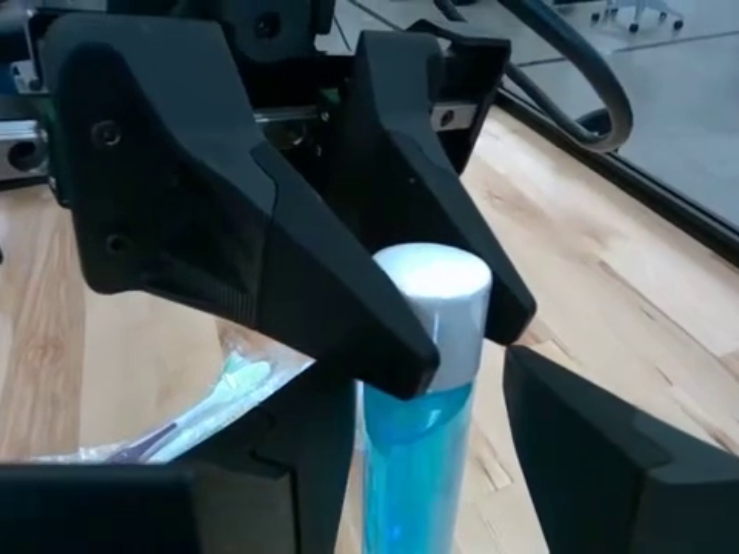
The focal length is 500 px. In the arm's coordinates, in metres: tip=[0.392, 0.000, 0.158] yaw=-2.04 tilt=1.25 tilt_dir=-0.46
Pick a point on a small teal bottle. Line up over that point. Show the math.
Small teal bottle: pixel (442, 279)
Spot straight below the gripper: (432, 365)
Offset right in the picture ~ 0.000 m
Offset up in the picture ~ -0.006 m, ignoring height (the point only appears above the landing spot because of the viewpoint)
Picture right, in the arm's axes = (cos(yaw), sin(yaw)) = (cos(-2.04), sin(-2.04)) = (-0.452, -0.892)
Picture up, in the arm's axes = (-sin(yaw), cos(yaw)) = (0.892, -0.452)
Move = offset right * picture right + offset up * picture up = 0.000 * (-0.452, -0.892) + (-0.006) * (0.892, -0.452) = (-0.005, 0.003) m
New position = tip + move = (0.392, 0.000) + (-0.005, 0.003) = (0.387, 0.003) m
Length of the move = sqrt((-0.005)**2 + 0.003**2) = 0.006 m
Already lined up (within 0.02 m)? 0.006 < 0.02, so yes
